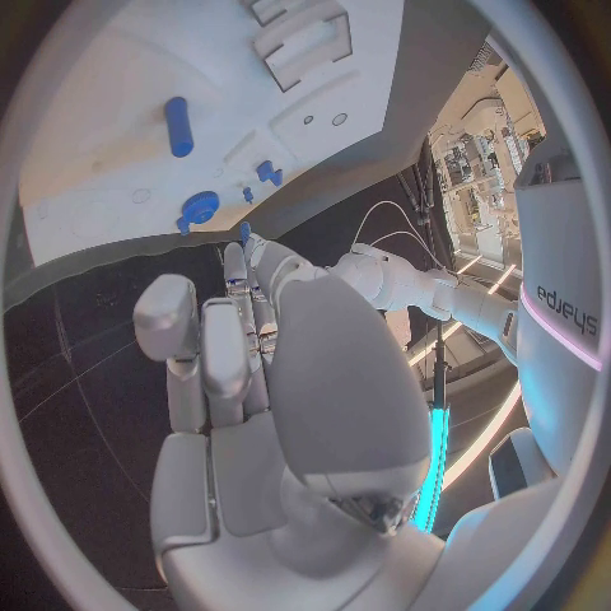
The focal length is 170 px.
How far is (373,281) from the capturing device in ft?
0.992

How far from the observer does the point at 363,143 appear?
270mm

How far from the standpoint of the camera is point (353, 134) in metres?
0.230

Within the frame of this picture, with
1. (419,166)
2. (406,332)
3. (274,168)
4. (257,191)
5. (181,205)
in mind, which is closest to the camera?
(181,205)

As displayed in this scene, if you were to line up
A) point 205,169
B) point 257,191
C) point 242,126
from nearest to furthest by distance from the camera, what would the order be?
point 242,126 → point 205,169 → point 257,191

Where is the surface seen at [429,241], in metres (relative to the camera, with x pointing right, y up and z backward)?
(0.543, 0.211, -0.575)

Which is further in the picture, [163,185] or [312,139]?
[312,139]

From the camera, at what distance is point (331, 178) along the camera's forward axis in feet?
1.330

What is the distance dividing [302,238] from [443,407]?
82.9 centimetres

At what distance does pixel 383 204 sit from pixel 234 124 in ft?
2.289

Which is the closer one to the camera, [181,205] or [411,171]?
[181,205]

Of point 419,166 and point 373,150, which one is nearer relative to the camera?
point 373,150

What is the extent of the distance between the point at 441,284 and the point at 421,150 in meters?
0.455

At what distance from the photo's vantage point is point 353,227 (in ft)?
2.283

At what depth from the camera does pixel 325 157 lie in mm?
281

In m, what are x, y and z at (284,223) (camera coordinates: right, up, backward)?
(-0.059, 0.254, -0.640)

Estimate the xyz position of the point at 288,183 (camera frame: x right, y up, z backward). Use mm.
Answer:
(-24, 207, -333)

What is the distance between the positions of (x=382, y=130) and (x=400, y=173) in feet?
1.479

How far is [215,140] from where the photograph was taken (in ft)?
0.453

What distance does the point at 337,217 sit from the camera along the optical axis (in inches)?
27.59

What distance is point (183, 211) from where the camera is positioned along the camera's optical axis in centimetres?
21.0

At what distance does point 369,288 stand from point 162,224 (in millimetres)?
372

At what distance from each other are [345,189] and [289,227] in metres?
0.285
